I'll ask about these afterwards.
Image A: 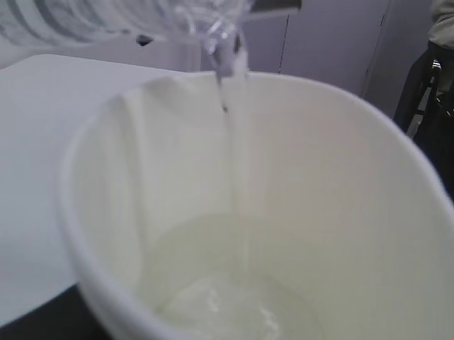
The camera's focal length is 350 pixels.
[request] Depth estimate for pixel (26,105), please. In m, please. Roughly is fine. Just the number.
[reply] 0.47
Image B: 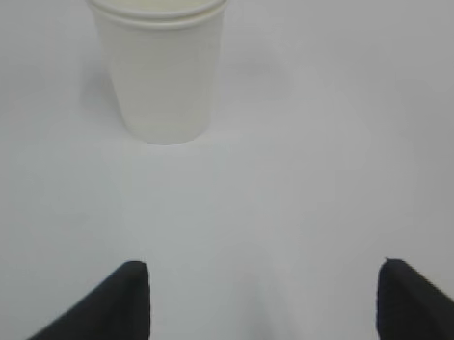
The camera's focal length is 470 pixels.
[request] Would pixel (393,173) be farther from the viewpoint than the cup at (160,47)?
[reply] yep
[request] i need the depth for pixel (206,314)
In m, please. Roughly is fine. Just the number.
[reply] 0.20
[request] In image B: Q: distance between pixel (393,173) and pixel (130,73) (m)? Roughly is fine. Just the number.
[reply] 0.15
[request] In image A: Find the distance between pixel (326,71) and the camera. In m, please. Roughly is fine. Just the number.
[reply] 1.42
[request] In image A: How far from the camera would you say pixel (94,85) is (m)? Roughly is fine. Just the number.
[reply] 0.54
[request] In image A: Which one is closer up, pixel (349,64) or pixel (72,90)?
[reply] pixel (72,90)
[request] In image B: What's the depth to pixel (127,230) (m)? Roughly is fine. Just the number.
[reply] 0.23
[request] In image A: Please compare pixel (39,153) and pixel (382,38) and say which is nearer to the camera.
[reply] pixel (39,153)
